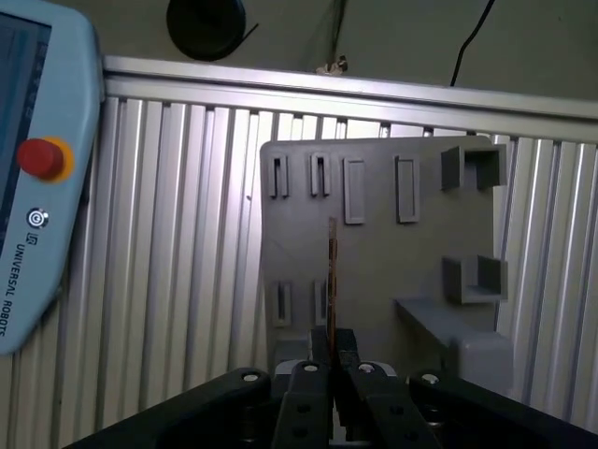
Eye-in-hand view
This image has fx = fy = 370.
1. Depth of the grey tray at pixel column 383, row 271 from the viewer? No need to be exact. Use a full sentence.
The depth at the grey tray at pixel column 383, row 271 is 33 cm.
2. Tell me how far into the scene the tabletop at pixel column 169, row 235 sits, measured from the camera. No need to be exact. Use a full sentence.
The estimated depth of the tabletop at pixel column 169, row 235 from the camera is 33 cm.
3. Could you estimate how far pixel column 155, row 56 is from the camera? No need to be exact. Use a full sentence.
Pixel column 155, row 56 appears at a camera distance of 116 cm.
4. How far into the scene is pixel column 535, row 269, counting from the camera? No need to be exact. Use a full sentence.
The camera sees pixel column 535, row 269 at a depth of 34 cm.
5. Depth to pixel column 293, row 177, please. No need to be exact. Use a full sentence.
Seen from the camera, pixel column 293, row 177 lies at a depth of 32 cm.
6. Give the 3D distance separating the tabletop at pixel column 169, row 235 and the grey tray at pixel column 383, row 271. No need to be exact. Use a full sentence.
distance from the tabletop at pixel column 169, row 235 to the grey tray at pixel column 383, row 271 is roughly 20 cm
